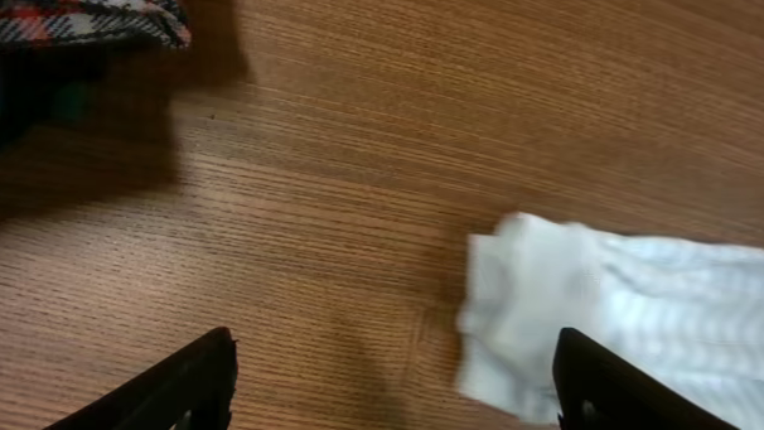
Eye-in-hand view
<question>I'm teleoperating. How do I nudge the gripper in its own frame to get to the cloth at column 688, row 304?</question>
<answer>14.3 cm to the right, 6.0 cm down and 8.7 cm forward</answer>
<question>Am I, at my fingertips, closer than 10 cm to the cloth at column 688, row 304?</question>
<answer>no</answer>
